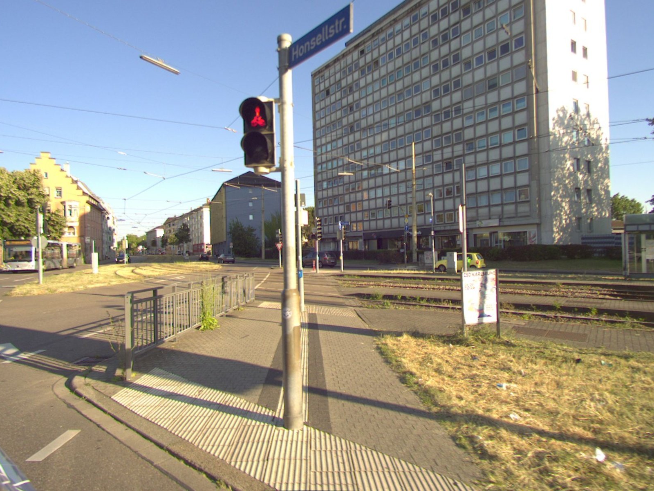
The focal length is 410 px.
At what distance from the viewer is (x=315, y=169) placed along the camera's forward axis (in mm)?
69709

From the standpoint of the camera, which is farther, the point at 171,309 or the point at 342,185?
the point at 342,185

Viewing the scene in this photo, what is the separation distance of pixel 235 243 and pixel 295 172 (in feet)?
251

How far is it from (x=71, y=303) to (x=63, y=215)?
74.9 meters

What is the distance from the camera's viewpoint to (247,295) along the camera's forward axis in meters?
12.2

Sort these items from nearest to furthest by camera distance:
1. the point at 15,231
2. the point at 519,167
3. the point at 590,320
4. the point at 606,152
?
the point at 590,320 < the point at 519,167 < the point at 606,152 < the point at 15,231

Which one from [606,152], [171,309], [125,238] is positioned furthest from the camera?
[125,238]

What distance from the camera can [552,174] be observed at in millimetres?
39180

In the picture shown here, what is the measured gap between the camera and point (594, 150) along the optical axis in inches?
1754

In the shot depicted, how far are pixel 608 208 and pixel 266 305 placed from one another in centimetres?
4758

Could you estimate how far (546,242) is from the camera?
3941 cm

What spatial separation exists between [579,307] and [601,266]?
23.0 m

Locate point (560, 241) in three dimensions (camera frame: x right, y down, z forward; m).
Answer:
(22.10, -0.39, 39.61)

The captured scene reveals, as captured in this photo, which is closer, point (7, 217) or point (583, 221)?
point (583, 221)

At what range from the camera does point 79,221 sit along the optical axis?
249ft

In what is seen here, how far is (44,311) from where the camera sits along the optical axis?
1110 cm

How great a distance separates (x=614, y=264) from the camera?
99.2ft

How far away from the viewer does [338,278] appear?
2326cm

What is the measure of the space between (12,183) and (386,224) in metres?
58.4

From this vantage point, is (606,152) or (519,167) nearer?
(519,167)

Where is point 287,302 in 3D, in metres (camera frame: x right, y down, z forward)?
(-1.27, 1.77, 12.97)

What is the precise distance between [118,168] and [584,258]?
33157 mm

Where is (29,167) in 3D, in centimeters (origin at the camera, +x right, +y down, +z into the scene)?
(-5469, -1395, 7294)
